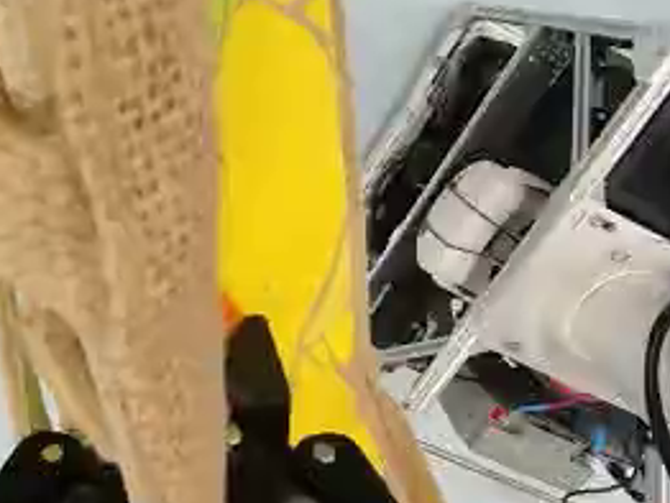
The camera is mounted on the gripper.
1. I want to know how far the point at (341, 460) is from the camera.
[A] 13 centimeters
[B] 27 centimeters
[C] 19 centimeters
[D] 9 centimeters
A
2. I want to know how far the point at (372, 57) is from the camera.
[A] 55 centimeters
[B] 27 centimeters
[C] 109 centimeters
C
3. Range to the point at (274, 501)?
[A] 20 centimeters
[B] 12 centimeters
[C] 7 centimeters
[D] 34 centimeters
B
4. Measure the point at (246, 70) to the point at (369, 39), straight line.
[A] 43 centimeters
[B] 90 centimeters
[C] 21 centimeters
B
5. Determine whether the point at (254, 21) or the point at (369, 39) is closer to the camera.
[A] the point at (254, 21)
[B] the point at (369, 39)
A
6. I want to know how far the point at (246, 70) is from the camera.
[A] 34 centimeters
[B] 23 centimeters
B
